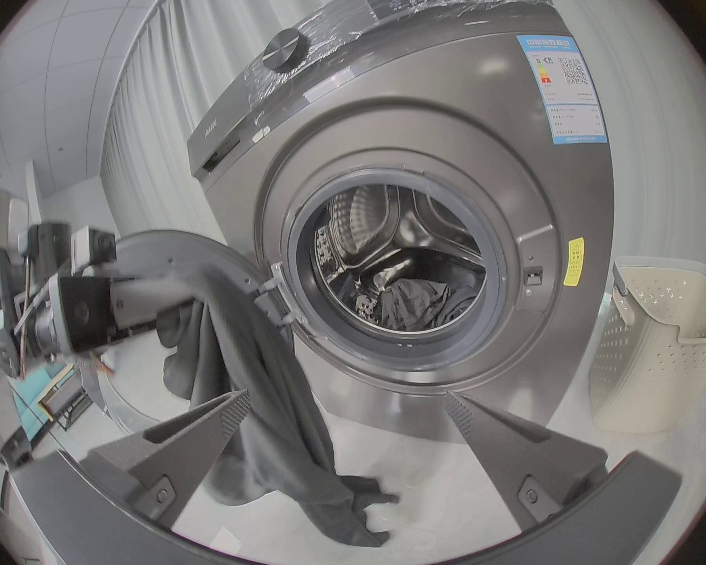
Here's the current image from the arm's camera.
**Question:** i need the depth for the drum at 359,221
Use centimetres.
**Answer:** 58.0cm.

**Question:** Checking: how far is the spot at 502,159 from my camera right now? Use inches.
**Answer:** 6.3in.

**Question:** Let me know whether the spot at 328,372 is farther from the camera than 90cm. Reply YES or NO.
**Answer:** NO.

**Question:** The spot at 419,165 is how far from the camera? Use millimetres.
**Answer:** 201mm.

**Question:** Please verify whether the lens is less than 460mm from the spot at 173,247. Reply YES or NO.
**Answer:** YES.

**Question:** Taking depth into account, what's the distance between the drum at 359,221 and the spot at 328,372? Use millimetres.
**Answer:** 406mm.

